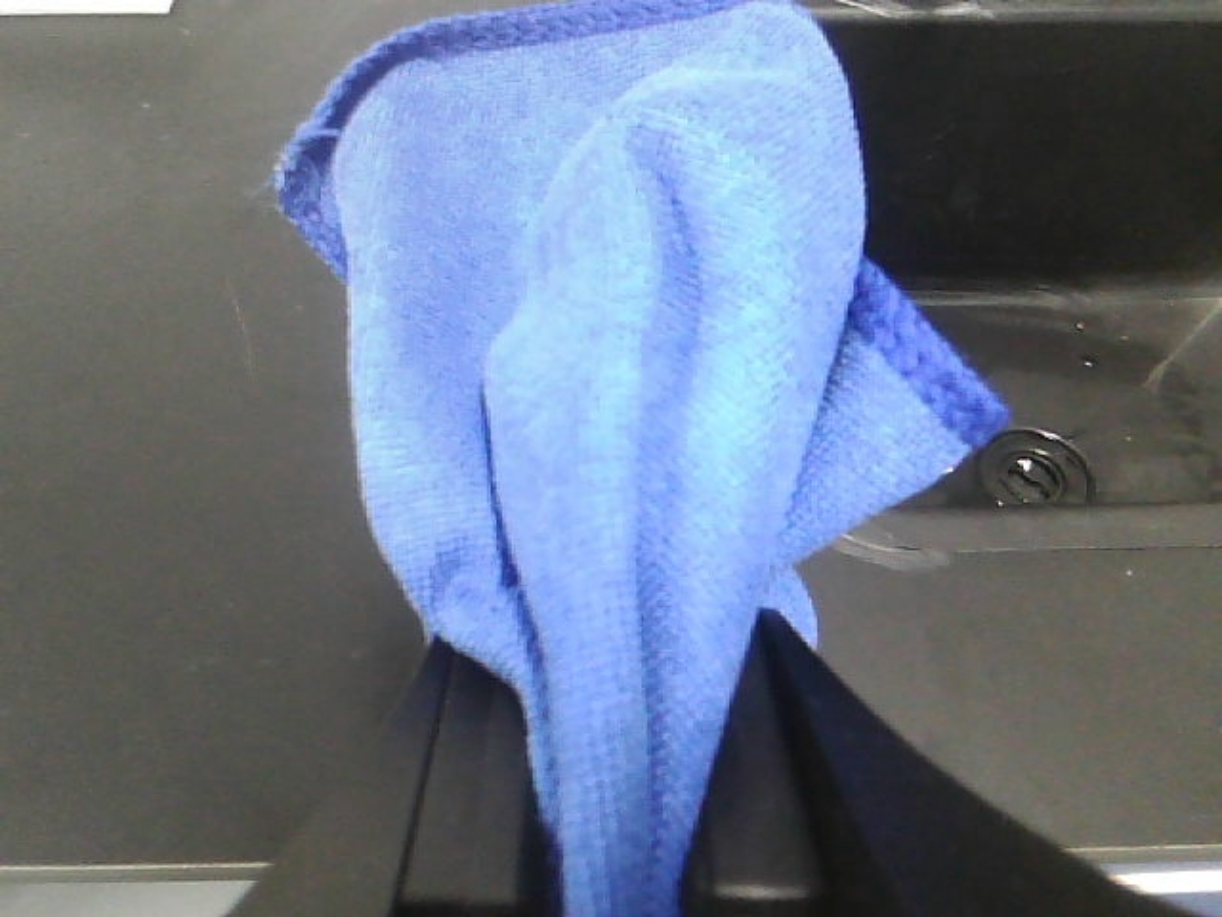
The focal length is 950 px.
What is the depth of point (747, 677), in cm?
9.9
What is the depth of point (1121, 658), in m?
0.390
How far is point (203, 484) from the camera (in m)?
0.435
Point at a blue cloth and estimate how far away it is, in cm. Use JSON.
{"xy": [642, 381], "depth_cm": 10.3}
